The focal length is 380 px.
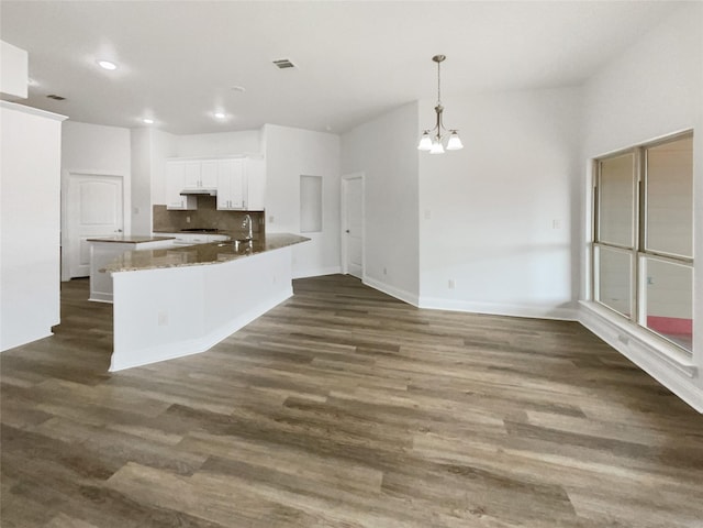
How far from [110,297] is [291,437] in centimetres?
452

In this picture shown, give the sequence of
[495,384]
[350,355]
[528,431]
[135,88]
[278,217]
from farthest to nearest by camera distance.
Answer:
[278,217]
[135,88]
[350,355]
[495,384]
[528,431]

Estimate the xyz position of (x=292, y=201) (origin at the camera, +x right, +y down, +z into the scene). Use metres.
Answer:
(-1.11, -1.18, 7.21)

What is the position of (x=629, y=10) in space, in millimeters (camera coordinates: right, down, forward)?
(2118, -1926, 2895)

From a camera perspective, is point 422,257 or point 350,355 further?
point 422,257

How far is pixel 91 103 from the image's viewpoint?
5543 millimetres

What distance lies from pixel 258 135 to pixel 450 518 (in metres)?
6.93

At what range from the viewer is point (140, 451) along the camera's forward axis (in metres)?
2.06

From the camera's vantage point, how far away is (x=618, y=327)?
3625 mm

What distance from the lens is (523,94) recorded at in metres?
4.71

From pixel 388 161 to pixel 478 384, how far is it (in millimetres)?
3996

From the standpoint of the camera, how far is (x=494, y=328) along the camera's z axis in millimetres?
4359

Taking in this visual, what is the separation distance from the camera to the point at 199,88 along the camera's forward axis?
15.8 ft

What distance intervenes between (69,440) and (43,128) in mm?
3352

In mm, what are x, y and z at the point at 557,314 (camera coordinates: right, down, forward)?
(2575, 625, 4758)

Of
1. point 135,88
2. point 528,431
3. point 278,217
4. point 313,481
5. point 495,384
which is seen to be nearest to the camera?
point 313,481

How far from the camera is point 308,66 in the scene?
4078 millimetres

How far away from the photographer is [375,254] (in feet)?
21.7

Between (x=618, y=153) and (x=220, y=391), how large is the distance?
4.33 meters

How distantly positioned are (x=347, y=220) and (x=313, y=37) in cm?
445

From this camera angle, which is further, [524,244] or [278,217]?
[278,217]

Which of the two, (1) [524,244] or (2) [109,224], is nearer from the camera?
(1) [524,244]

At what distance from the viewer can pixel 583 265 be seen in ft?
14.9
